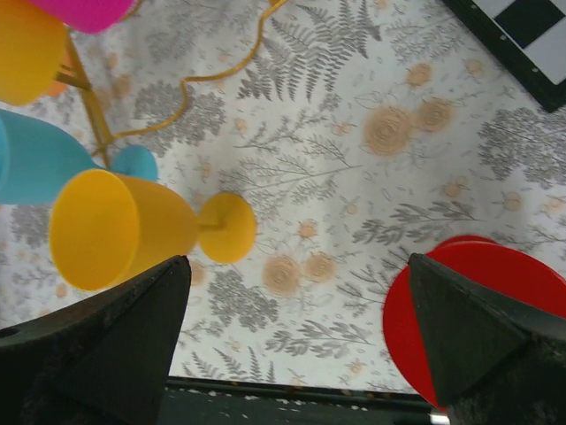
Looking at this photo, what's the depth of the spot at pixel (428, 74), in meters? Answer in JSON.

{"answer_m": 0.332}

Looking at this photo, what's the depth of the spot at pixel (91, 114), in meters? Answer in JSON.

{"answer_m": 0.499}

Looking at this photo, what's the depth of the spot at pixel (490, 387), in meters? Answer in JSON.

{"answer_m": 0.084}

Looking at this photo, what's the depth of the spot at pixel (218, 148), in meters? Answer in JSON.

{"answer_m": 0.419}

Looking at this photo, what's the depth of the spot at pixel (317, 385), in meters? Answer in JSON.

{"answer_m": 0.365}

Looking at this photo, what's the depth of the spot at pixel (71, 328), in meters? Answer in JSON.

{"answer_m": 0.080}

